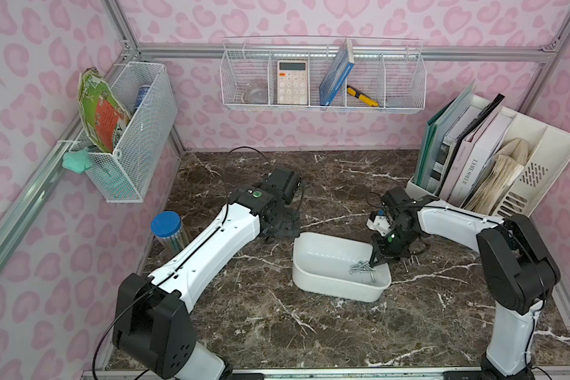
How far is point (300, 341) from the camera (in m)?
0.823
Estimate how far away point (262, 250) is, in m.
0.979
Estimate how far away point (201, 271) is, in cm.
47.1
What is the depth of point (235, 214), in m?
0.555
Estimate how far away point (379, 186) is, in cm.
112.8
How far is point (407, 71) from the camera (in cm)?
104.0
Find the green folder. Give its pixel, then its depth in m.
(433, 127), 0.848 m
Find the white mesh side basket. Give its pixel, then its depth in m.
(122, 175), 0.747 m
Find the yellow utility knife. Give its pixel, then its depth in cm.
(350, 90), 100.4 cm
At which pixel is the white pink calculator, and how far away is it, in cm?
(292, 75), 96.4 cm
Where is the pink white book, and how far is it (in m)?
(478, 151), 0.879 m
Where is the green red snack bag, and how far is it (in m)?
(105, 115), 0.778 m
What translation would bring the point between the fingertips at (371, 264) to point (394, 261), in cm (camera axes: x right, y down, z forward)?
5.0, -2.5, -6.5
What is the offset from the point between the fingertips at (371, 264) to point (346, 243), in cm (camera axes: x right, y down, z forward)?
-6.7, -5.7, -0.8
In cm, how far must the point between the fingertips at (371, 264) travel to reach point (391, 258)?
9.1
